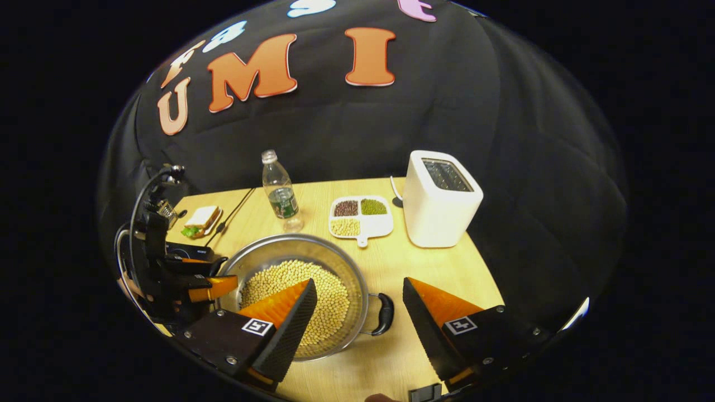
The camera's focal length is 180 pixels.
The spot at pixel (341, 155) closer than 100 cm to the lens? Yes
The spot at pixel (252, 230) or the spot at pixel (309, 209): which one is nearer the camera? That's the spot at pixel (252, 230).
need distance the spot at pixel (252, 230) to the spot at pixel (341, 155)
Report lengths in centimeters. 42.2 cm or so.
